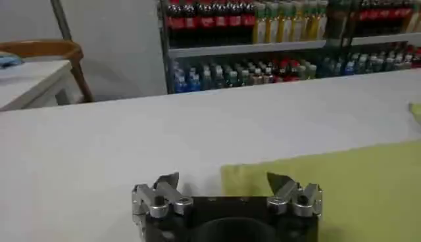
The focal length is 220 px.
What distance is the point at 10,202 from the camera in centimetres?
21.9

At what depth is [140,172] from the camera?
25.2cm

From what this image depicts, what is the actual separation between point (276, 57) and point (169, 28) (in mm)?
682

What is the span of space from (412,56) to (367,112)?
62.82 inches

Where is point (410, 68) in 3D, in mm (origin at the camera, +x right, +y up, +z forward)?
(1341, 375, 1454)

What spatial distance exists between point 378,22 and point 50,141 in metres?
1.715

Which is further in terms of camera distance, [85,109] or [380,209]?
[85,109]

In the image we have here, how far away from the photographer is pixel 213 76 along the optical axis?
1223mm

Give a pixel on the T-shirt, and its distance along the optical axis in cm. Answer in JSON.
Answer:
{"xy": [328, 187], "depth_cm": 22.4}

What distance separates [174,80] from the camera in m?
1.247

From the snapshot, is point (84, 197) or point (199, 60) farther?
point (199, 60)

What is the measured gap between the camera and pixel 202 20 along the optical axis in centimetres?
106.3

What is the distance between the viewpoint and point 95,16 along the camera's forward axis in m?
1.432

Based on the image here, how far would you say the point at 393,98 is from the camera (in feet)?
1.332

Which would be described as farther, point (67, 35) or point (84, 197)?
point (67, 35)

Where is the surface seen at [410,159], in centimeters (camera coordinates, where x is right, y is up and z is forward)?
(23.9, -4.3, 25.9)

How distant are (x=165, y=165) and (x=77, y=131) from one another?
174 millimetres

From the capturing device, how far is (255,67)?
4.236 ft
